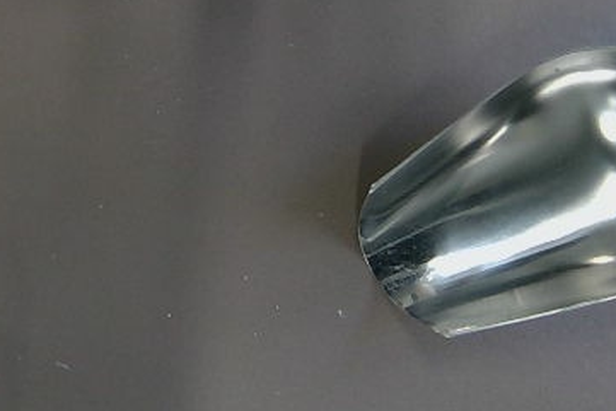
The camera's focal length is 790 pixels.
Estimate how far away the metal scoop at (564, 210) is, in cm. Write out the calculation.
Actual size ≈ 9.7 cm
Edge pixels: (530, 72), (587, 302)
Size in pixels = sqrt((587 - 530)^2 + (302 - 72)^2) = 237 px
Distance from the camera = focal length * actual size / size in pixels = 790 * 9.7 / 237 = 32.3 cm
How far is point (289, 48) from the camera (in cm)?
36.2
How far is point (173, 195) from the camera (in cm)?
35.6
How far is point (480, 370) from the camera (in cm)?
34.2
